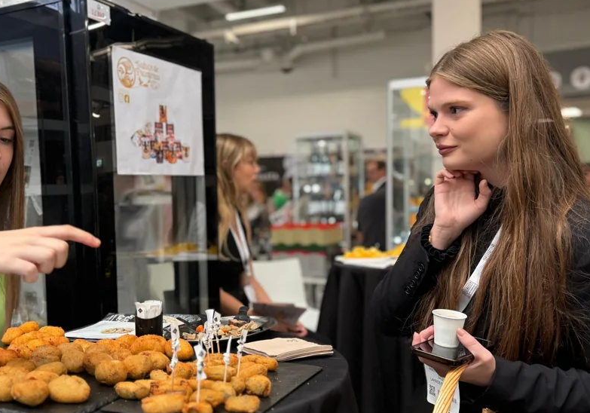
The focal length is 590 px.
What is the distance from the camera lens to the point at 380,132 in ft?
39.1

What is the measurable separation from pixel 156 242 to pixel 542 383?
68.8 inches

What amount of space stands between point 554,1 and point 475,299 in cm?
1008

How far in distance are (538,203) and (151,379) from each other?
1.00 metres

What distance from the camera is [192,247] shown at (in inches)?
112

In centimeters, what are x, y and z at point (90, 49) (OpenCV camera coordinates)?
(-71, -55, 201)

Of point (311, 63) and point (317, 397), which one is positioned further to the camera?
point (311, 63)

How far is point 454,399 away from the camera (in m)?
1.35

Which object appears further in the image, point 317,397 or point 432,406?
point 432,406

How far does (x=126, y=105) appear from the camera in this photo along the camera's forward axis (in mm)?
2219

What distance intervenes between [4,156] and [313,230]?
767 cm

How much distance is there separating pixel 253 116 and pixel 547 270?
11949 mm

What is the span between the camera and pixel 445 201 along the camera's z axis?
1705 mm

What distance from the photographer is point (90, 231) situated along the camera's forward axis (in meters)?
2.08

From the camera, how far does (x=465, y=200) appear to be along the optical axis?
168 cm

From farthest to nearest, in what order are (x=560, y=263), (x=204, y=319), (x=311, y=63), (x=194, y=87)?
1. (x=311, y=63)
2. (x=194, y=87)
3. (x=204, y=319)
4. (x=560, y=263)

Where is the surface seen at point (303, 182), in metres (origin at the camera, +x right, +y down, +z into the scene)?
(0.13, -0.43, 10.48)

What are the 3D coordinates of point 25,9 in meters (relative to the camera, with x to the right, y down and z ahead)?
(-0.95, -0.70, 2.02)

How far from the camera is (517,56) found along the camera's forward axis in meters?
1.54

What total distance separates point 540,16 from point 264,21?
4.63 m

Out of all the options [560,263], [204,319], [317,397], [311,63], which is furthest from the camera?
[311,63]

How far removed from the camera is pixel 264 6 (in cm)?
1107

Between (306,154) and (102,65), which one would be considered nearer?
(102,65)
